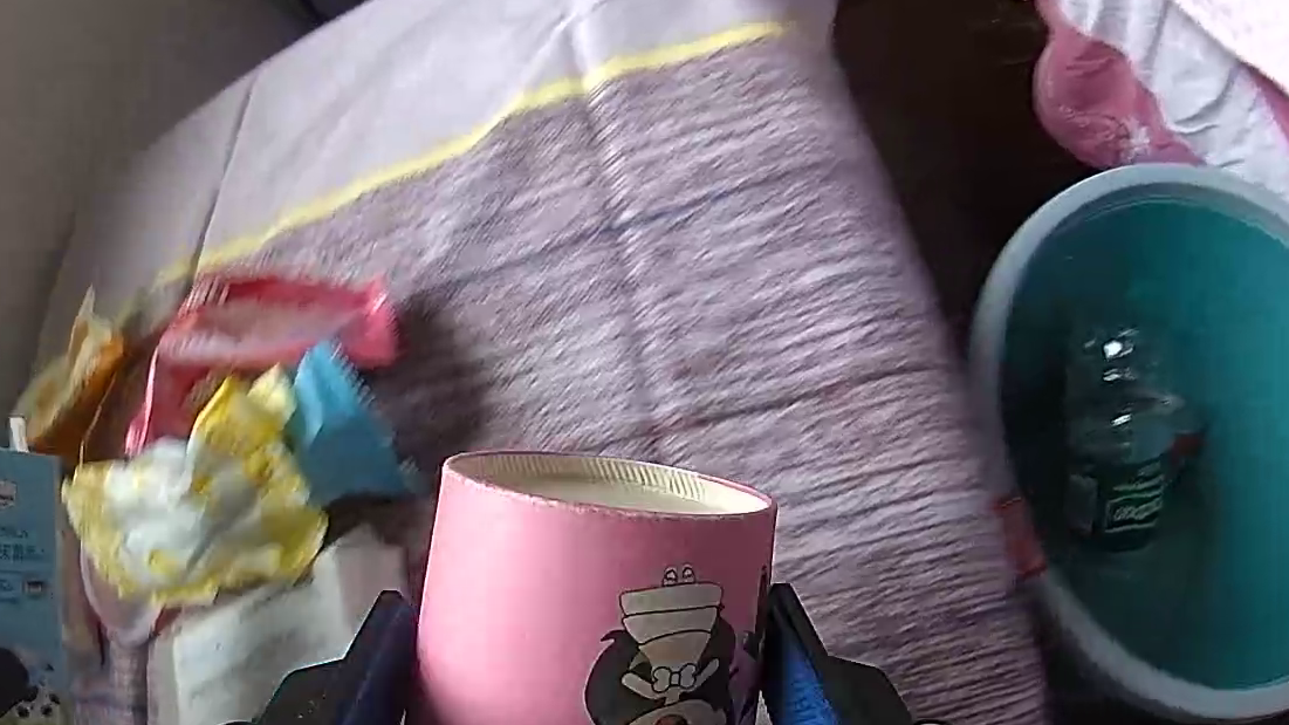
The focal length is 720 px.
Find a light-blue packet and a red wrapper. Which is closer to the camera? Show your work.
Light-blue packet: pixel (342, 419), depth: about 22.1 cm
Red wrapper: pixel (283, 320), depth: about 24.4 cm
Compare the depths: 22.1 < 24.4
Closer to the camera: light-blue packet
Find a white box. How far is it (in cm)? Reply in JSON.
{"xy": [248, 654], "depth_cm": 22.5}
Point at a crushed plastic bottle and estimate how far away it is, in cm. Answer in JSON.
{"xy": [1126, 443], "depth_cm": 29.5}
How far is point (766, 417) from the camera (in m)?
0.211
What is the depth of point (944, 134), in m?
0.817
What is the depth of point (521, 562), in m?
0.090
